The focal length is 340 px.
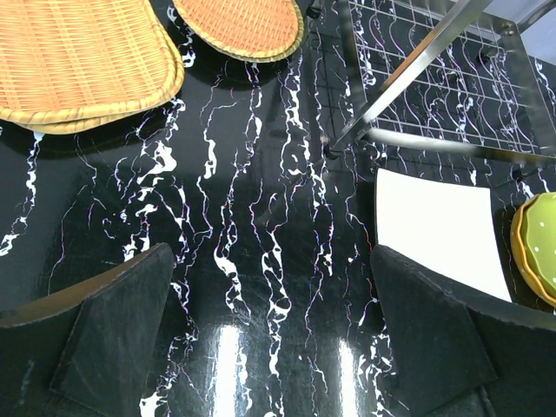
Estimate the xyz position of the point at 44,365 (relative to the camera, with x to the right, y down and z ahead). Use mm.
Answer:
(-46, 30, 66)

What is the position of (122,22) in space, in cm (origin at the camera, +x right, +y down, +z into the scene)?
(-18.4, -22.3, 39.4)

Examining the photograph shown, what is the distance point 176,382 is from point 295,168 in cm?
27.9

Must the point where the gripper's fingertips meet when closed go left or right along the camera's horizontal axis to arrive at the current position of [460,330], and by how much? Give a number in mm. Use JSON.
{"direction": "right", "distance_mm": 46}

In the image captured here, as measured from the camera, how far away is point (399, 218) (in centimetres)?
45.5

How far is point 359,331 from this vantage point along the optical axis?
0.400 metres

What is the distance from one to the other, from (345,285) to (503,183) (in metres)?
0.372

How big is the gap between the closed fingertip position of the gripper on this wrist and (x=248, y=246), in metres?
0.242

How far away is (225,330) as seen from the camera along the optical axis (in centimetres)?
35.1

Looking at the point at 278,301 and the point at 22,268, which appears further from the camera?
the point at 278,301

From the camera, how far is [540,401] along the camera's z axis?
0.061 m

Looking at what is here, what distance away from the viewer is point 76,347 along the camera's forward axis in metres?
0.076

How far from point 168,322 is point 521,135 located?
2.286 feet

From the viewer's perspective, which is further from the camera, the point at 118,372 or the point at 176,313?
the point at 176,313

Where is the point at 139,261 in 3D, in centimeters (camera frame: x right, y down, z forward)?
(-4.9, 1.8, 11.8)

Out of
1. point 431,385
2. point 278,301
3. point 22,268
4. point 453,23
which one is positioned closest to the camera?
point 431,385

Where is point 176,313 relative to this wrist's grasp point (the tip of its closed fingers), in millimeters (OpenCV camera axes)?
(-101, 83, 191)

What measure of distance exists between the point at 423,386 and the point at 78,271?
324mm

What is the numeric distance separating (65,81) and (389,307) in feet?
1.268

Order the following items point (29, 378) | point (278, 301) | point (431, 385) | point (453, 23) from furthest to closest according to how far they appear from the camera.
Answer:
point (278, 301) > point (453, 23) > point (431, 385) > point (29, 378)

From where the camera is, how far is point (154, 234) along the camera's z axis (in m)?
0.357

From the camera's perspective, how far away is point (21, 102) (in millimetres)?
320

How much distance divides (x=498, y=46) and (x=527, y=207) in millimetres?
329

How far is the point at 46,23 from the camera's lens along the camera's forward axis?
1.199 ft

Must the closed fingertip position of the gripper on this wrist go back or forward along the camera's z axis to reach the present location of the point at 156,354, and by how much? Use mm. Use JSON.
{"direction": "forward", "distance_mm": 174}

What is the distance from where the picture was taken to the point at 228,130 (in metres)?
0.428

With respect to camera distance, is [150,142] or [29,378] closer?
[29,378]
